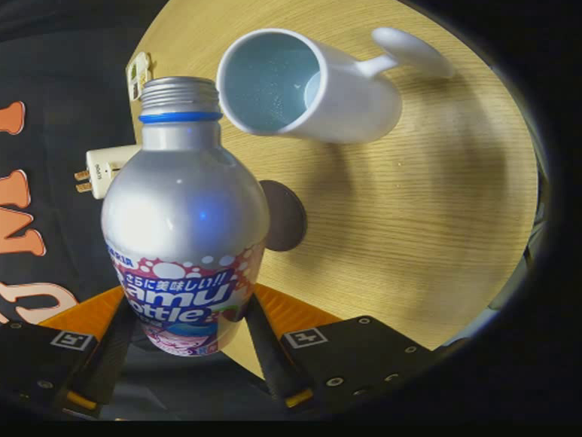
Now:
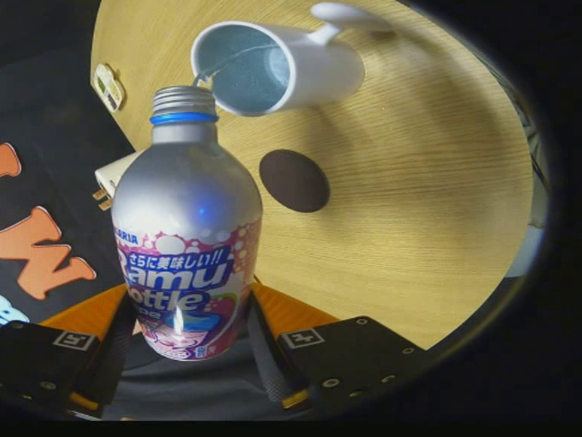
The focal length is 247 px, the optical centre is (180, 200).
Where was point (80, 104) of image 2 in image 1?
[103, 85]
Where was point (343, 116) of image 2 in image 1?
[355, 162]
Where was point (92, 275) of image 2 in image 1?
[42, 252]
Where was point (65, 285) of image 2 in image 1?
[10, 254]
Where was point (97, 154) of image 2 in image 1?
[97, 136]
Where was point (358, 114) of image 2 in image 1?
[371, 163]
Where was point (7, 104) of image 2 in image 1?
[37, 62]
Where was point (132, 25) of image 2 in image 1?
[184, 23]
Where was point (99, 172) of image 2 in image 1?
[90, 154]
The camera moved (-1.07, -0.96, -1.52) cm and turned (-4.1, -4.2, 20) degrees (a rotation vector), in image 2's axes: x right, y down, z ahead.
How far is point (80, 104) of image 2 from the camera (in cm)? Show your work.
Match in image 1: (103, 85)
Lens distortion: too large to triangulate
Depth by eye ≈ 59.4 cm
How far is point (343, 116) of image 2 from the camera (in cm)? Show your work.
Match in image 1: (355, 162)
Lens distortion: too large to triangulate
Depth by eye ≈ 14.6 cm
